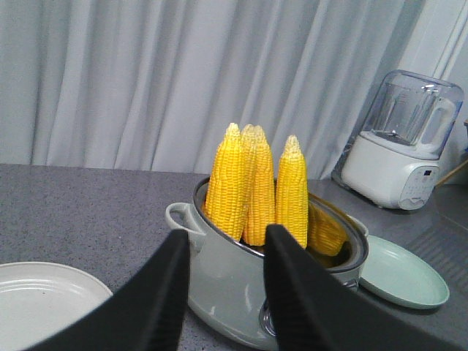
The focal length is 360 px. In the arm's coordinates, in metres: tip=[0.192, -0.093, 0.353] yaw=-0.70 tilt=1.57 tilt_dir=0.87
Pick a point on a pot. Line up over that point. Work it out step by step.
Pot: pixel (227, 290)
Spot straight below the gripper: below the picture
Gap right in the picture ≈ 0.063 m
Gap up in the picture ≈ 0.222 m
Picture right, in the arm's axes = (cos(yaw), sin(yaw)) = (cos(-0.70), sin(-0.70)) = (0.765, -0.644)
Picture up, in the arm's axes = (-sin(yaw), cos(yaw)) = (0.644, 0.765)
Move = gap right × picture right + gap up × picture up = 0.063 × (0.765, -0.644) + 0.222 × (0.644, 0.765) = (0.191, 0.129) m
Target = tip + move = (0.192, -0.093) + (0.191, 0.129) = (0.383, 0.036) m
Length of the move = √(0.191² + 0.129²) = 0.230 m
Lined up before moving (within 0.02 m)? 0.230 ≥ 0.02, so no
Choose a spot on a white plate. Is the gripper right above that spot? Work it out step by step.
White plate: pixel (46, 296)
Spot straight below the gripper: below the picture
Gap right in the picture ≈ -0.131 m
Gap up in the picture ≈ 0.232 m
Picture right, in the arm's axes = (cos(yaw), sin(yaw)) = (cos(-0.70), sin(-0.70)) = (0.765, -0.644)
Picture up, in the arm's axes = (-sin(yaw), cos(yaw)) = (0.644, 0.765)
Move = gap right × picture right + gap up × picture up = -0.131 × (0.765, -0.644) + 0.232 × (0.644, 0.765) = (0.049, 0.262) m
Target = tip + move = (0.192, -0.093) + (0.049, 0.262) = (0.241, 0.169) m
Length of the move = √(0.049² + 0.262²) = 0.267 m
Lined up (within 0.02 m)? 0.267 ≥ 0.02, so no
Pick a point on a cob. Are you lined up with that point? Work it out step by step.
Cob: pixel (291, 183)
Spot straight below the gripper: below the picture
Gap right in the picture ≈ 0.143 m
Gap up in the picture ≈ 0.384 m
Picture right, in the arm's axes = (cos(yaw), sin(yaw)) = (cos(-0.70), sin(-0.70)) = (0.765, -0.644)
Picture up, in the arm's axes = (-sin(yaw), cos(yaw)) = (0.644, 0.765)
Move = gap right × picture right + gap up × picture up = 0.143 × (0.765, -0.644) + 0.384 × (0.644, 0.765) = (0.357, 0.202) m
Target = tip + move = (0.192, -0.093) + (0.357, 0.202) = (0.549, 0.109) m
Length of the move = √(0.357² + 0.202²) = 0.410 m
Lined up (within 0.02 m)? 0.410 ≥ 0.02, so no
